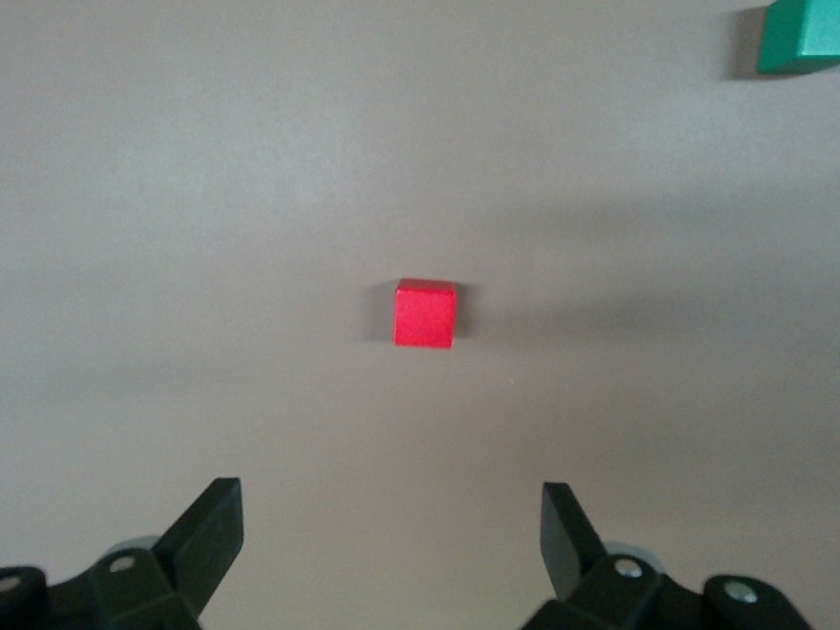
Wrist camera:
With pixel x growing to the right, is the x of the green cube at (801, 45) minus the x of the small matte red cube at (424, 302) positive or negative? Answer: Positive.
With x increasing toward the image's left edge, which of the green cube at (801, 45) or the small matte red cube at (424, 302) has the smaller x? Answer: The green cube.
